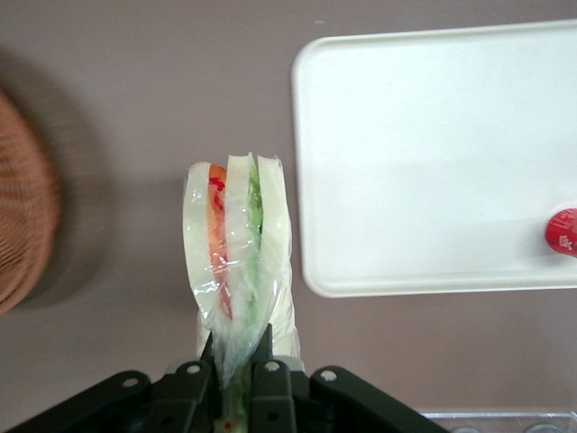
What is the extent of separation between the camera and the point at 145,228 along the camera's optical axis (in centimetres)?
39.6

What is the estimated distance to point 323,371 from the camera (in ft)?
0.371

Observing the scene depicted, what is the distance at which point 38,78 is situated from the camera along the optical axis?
1.172ft

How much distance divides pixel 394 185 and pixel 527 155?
0.138 metres

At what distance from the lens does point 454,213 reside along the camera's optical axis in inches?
14.80

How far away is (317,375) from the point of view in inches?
4.36

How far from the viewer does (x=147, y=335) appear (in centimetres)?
43.4

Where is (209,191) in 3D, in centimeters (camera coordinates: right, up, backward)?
(-3.6, 1.3, -15.6)

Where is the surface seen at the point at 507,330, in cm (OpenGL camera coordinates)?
(25.6, -13.0, -41.2)

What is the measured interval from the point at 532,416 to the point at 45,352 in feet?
2.056

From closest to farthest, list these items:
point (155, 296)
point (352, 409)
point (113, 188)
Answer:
point (352, 409)
point (113, 188)
point (155, 296)

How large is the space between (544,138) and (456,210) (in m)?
0.109

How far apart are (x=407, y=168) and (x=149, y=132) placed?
10.82 inches

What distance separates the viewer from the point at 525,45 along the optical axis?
0.332 m

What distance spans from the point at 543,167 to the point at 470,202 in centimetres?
7.9

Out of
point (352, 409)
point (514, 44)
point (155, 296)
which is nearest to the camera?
point (352, 409)

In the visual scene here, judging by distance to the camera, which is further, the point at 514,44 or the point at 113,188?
the point at 113,188

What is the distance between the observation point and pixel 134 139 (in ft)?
1.215

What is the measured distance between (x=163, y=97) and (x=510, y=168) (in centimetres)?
36.7

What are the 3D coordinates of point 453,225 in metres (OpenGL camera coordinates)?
(0.176, -0.005, -0.380)

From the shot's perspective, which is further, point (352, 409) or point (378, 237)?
point (378, 237)

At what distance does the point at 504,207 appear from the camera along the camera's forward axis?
372 mm

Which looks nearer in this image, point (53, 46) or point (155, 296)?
point (53, 46)
